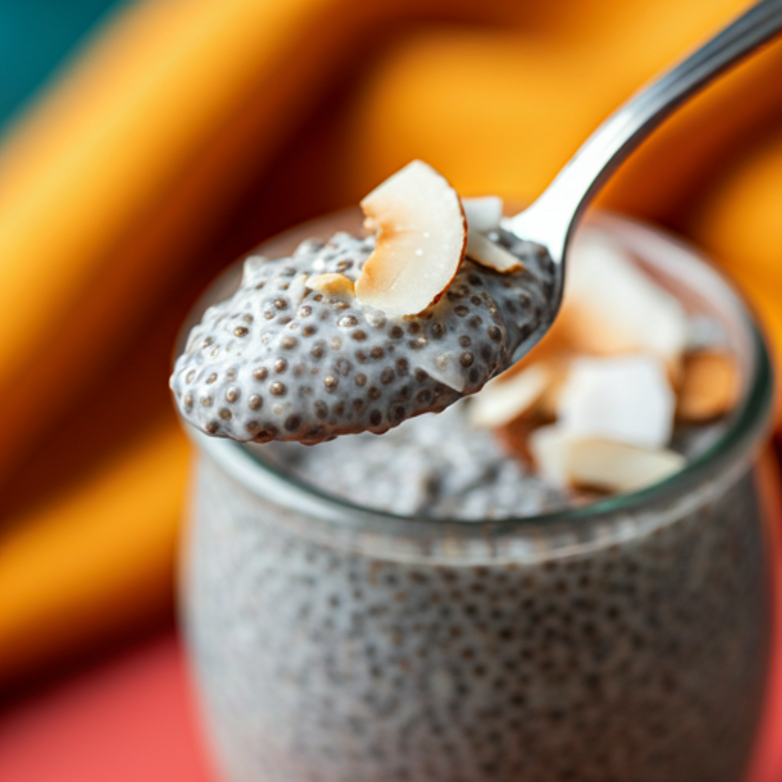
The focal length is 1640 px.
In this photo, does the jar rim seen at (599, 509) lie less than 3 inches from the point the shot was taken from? nope
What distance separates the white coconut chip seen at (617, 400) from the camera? ~8 inches
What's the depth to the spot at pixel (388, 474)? ~8 inches
